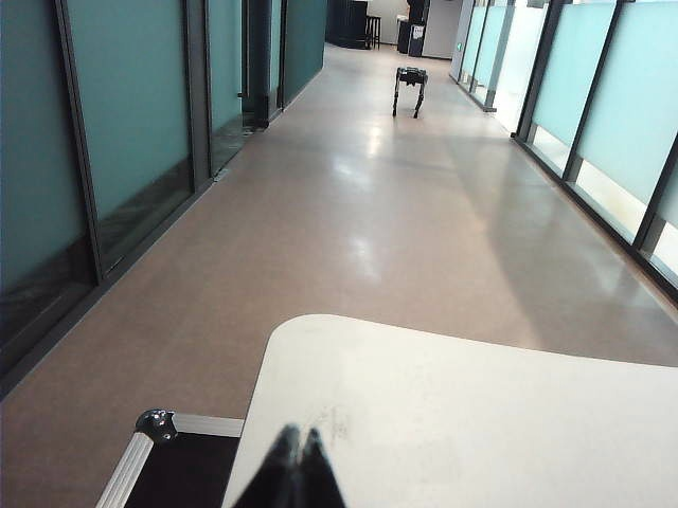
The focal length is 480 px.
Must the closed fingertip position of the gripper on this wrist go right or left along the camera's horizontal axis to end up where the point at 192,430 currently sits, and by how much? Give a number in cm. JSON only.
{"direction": "left", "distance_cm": 18.6}

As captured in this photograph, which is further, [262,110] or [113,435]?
[262,110]

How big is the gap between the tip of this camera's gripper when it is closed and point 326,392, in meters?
0.26

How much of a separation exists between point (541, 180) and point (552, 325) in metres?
1.93

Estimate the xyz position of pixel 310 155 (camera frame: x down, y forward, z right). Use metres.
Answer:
(-0.736, 3.518, -0.272)

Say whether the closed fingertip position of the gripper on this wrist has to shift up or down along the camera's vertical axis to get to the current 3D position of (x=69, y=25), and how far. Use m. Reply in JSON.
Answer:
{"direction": "up", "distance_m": 0.668}

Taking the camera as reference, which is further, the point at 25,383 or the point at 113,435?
the point at 25,383

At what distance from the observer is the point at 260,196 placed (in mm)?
2710

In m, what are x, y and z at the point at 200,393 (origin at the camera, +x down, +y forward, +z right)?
(0.388, 1.359, -0.415)

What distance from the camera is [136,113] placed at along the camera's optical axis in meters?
1.81

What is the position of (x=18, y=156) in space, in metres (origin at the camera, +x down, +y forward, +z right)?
(-0.249, 1.208, -0.824)

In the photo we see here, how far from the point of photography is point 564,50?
3.57 meters

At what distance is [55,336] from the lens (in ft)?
4.89

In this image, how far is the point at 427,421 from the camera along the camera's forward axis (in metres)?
0.33

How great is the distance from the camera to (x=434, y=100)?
580.9cm

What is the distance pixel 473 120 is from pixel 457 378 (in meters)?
5.20

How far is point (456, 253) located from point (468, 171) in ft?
4.54

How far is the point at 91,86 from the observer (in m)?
1.51

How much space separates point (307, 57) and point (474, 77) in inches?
86.17

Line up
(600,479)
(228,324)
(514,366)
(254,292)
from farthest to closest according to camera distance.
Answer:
(254,292) → (228,324) → (514,366) → (600,479)

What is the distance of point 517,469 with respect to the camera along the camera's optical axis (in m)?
0.30

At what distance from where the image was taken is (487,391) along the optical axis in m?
0.36

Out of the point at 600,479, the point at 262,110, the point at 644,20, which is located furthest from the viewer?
the point at 262,110

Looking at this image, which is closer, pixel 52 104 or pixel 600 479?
pixel 600 479

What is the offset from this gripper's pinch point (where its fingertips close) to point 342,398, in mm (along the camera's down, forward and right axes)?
(64, 249, 5)

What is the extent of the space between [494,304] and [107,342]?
4.601 ft

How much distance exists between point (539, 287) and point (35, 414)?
1.86m
